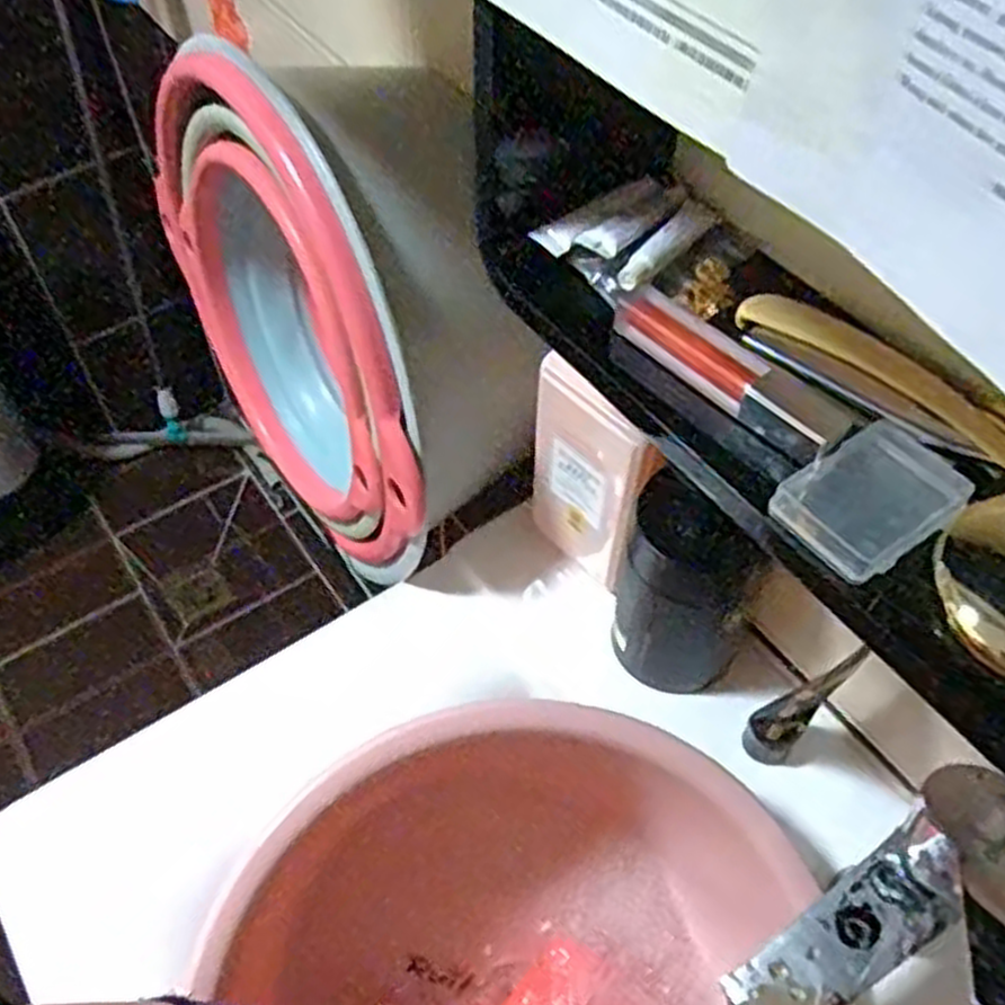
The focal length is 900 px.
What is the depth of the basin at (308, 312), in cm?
64.6
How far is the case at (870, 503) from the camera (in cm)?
33.3
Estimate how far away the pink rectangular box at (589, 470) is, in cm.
57.7
